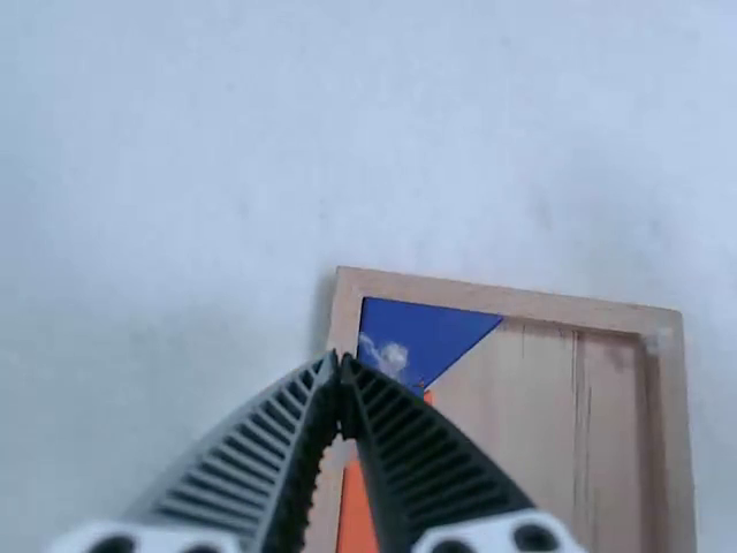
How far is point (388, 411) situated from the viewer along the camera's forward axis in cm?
10.4

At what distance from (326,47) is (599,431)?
155 mm

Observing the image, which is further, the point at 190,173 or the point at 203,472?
the point at 190,173

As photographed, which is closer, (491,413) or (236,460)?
(236,460)

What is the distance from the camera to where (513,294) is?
0.546ft

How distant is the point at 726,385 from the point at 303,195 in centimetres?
14.9

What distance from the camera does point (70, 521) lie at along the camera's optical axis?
0.147m

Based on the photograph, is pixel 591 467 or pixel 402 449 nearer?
pixel 402 449

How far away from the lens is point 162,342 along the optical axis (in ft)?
0.519

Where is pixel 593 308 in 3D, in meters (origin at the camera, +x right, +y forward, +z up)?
(0.075, 0.167, -0.012)

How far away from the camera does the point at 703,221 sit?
0.589ft

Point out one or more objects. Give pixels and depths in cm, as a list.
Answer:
- tray (507, 300): 16.6 cm
- dark blue triangle (420, 334): 16.0 cm

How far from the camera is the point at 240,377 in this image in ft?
0.519

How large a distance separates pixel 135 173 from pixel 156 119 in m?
0.020

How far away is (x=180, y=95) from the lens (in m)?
0.176

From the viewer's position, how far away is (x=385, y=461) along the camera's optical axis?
0.309 ft

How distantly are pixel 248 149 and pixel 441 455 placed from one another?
0.120m

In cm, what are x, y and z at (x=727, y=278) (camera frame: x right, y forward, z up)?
(12.3, 17.5, -0.3)
